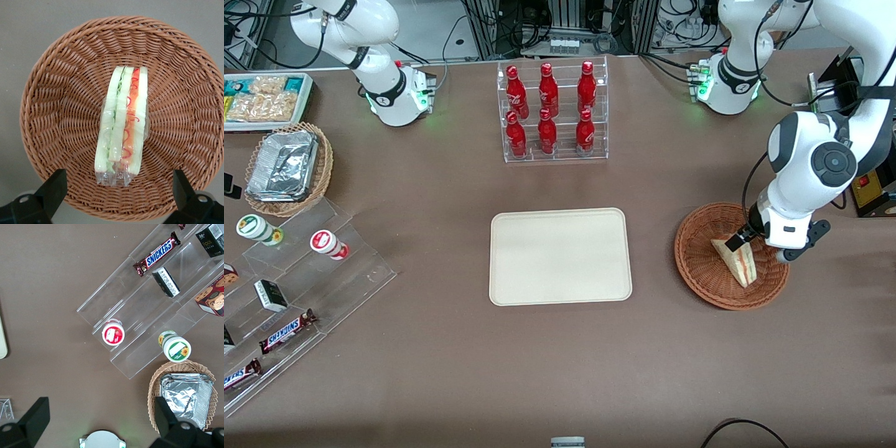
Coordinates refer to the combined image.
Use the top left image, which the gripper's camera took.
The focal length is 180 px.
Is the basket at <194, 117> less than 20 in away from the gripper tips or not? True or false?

true

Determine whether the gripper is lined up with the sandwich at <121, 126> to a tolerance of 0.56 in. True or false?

false

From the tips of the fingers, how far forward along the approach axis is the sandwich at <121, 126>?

3.7 cm

